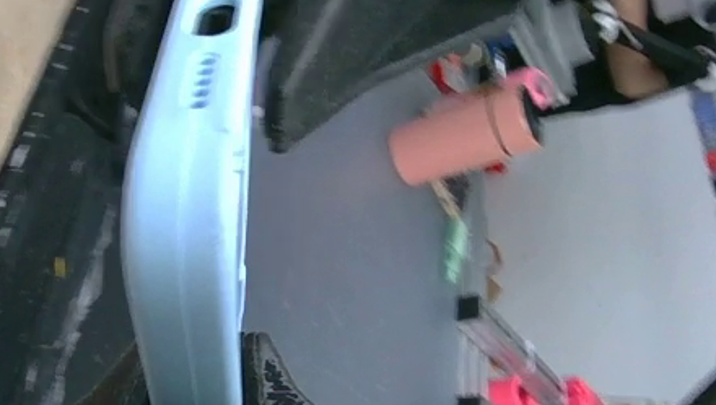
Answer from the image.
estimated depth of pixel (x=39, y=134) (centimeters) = 35
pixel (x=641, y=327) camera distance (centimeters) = 244
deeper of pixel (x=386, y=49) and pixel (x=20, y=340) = pixel (x=20, y=340)
